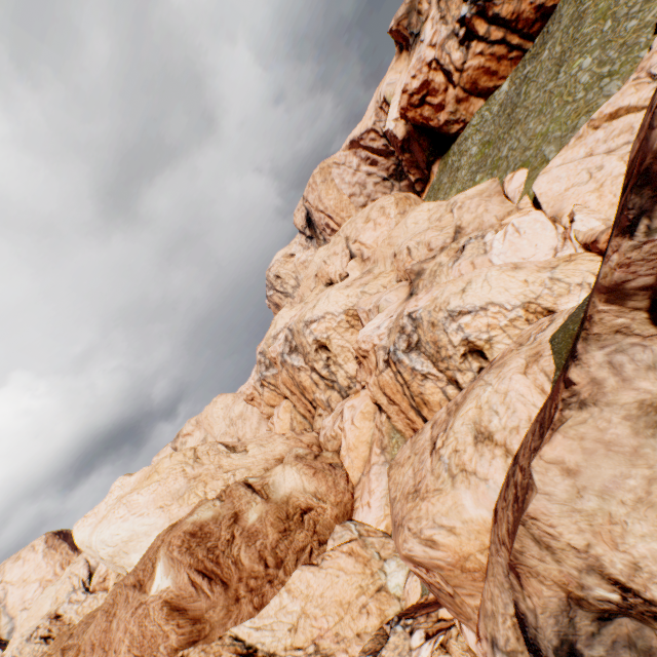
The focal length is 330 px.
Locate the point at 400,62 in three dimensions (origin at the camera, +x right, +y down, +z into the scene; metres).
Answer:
(14.31, -52.66, 64.94)

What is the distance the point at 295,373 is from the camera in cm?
4781

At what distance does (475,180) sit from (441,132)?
1766cm

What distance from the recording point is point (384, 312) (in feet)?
116

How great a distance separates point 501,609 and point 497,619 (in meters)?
0.17

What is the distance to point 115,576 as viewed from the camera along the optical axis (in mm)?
43125

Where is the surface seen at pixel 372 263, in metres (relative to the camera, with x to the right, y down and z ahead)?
(7.12, -10.64, 53.62)

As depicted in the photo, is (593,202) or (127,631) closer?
(127,631)

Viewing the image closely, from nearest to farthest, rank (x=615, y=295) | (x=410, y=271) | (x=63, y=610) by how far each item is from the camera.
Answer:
(x=615, y=295) → (x=410, y=271) → (x=63, y=610)

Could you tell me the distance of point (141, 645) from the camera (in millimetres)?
17562

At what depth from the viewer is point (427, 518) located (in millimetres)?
5090

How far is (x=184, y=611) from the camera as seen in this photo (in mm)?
18500

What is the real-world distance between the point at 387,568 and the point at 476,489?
69.3 ft

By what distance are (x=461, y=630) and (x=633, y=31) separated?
37646 mm

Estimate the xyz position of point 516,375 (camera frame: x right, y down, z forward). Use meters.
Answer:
(2.87, 0.71, 5.01)

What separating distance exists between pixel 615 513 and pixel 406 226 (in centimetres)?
4544

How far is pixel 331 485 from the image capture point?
27984 millimetres

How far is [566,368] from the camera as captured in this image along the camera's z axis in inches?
110

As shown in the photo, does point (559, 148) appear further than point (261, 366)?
No

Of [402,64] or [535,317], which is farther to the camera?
[402,64]

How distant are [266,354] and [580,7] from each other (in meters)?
58.9

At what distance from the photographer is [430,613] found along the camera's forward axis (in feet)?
38.2

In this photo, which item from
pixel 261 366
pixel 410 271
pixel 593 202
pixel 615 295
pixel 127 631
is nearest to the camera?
pixel 615 295
